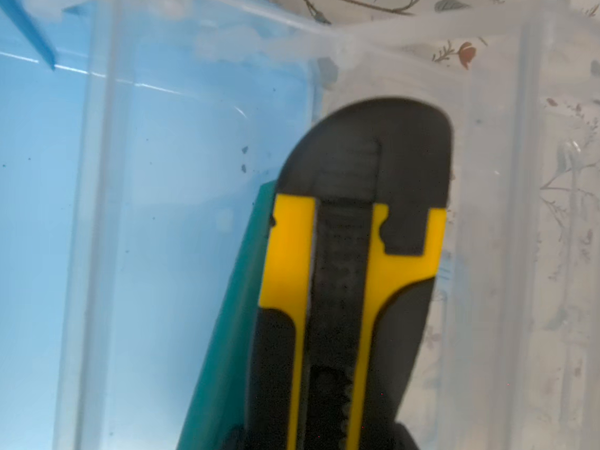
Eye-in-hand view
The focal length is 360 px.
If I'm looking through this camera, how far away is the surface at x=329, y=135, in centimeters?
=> 6.8
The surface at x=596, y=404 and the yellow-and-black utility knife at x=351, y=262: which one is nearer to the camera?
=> yellow-and-black utility knife at x=351, y=262
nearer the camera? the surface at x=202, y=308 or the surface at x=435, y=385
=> surface at x=202, y=308
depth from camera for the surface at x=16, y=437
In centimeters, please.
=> 15.4
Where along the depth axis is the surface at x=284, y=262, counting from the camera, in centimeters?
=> 6.9
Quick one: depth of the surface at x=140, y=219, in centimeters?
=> 17.1
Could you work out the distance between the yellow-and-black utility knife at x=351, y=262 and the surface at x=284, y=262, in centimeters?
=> 1.3
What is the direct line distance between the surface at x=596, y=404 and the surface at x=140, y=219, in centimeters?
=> 34.7
